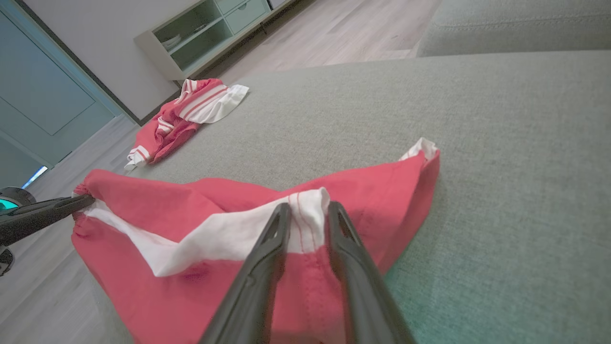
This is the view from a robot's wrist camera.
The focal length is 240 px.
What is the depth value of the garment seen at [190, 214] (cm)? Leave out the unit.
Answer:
18.3
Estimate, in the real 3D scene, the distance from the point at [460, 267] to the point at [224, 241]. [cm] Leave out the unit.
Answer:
12.7
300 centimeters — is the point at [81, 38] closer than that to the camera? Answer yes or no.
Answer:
Yes
